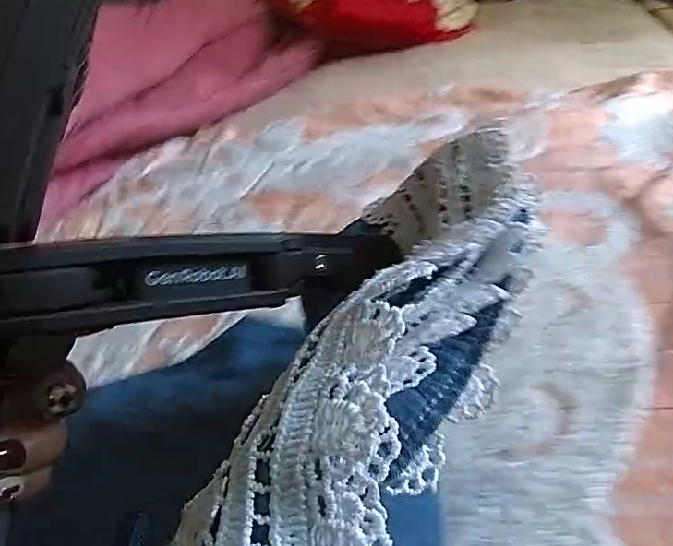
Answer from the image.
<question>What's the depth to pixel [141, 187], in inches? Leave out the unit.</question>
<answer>25.6</answer>
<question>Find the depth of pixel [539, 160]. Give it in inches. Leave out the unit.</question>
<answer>18.3</answer>
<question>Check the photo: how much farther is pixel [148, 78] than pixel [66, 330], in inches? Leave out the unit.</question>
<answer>28.5</answer>
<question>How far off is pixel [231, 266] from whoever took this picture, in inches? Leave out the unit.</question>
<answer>5.3</answer>
